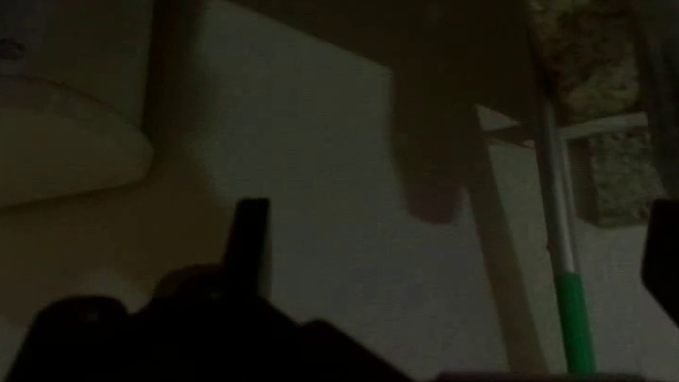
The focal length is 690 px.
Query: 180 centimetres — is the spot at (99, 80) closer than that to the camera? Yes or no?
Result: yes
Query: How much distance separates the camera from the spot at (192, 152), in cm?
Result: 82.8 centimetres
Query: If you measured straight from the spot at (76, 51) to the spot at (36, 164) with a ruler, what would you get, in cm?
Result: 14.3 centimetres
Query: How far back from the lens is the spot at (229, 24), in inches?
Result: 35.3 inches
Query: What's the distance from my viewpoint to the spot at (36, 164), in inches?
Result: 31.8 inches
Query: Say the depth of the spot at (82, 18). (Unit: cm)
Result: 80.8 centimetres
